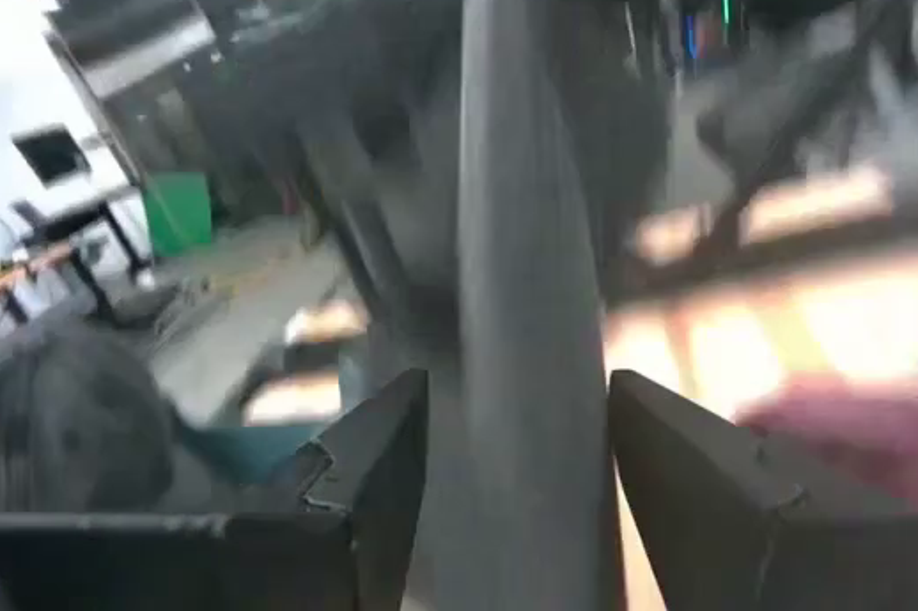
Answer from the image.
To center the brim at 263,448 on the gripper's axis, what sideways and vertical motion is required?
=> Move 173mm to the left and 209mm down.
What's the distance to the brim at 263,448 from the camera position?
=> 448mm from the camera.
